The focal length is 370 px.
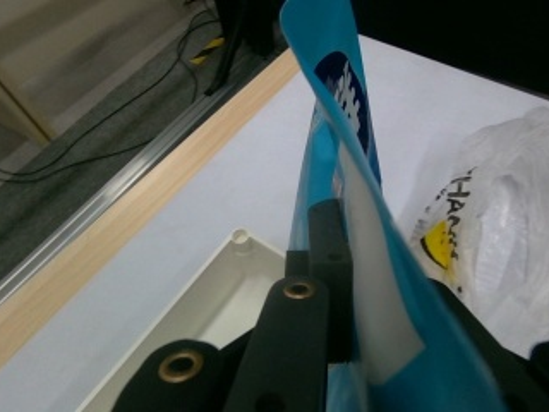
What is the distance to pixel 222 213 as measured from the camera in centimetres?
49.9

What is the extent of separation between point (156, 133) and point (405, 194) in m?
1.23

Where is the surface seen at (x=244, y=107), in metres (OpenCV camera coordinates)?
(-0.048, -0.162, 0.619)

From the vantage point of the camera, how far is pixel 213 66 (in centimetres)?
171.4

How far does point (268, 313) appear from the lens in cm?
6.6

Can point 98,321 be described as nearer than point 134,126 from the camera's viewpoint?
Yes

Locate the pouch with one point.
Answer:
[352,172]

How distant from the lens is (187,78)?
5.518 feet

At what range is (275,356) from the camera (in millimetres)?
56

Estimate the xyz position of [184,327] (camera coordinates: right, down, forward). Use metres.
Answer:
(-0.091, 0.123, 0.387)

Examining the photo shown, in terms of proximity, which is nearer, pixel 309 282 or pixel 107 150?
pixel 309 282

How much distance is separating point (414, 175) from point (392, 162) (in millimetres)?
37

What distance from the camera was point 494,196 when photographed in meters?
0.48

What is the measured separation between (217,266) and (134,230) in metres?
0.17

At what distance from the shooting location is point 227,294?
433mm

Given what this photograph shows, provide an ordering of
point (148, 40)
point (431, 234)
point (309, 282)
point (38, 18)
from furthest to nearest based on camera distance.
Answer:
1. point (148, 40)
2. point (38, 18)
3. point (431, 234)
4. point (309, 282)

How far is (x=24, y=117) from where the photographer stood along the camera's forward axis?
140.1 cm

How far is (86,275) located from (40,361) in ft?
0.34
